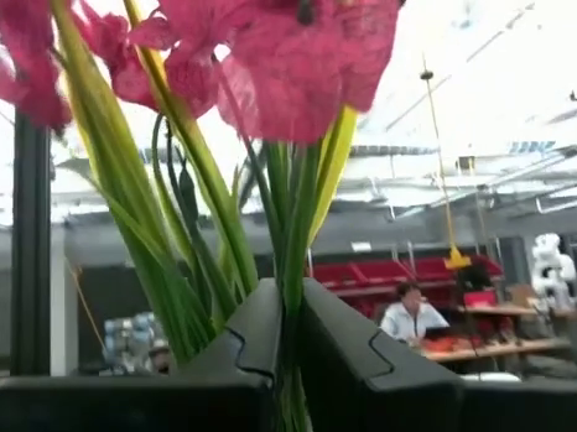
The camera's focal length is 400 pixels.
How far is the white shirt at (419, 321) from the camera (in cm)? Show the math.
True size ≈ 50.6 cm
Edge pixels: (381, 321), (446, 321)
Size in pixels = 446 − 381 = 65 px
Depth = focal length × true size / size in pixels = 400 × 50.6 / 65 = 311.4 cm
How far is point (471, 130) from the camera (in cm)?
423.7
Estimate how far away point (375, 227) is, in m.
4.632
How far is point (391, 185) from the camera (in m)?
4.772
